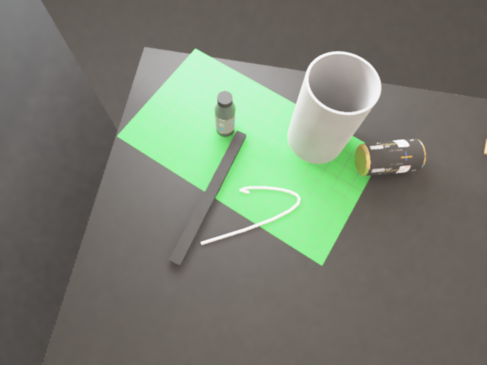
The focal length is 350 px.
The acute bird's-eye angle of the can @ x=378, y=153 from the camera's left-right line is 7 degrees.
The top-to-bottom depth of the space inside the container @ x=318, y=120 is 19.1cm.
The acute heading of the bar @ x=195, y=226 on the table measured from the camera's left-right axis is 66 degrees.
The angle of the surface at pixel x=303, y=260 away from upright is 90 degrees.
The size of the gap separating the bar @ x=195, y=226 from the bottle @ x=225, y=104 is 0.6cm.
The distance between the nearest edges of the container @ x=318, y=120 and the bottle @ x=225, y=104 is 11.4cm.
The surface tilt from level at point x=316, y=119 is 90 degrees.
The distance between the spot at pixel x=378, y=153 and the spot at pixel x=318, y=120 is 16.7cm.
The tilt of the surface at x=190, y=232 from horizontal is 1 degree.
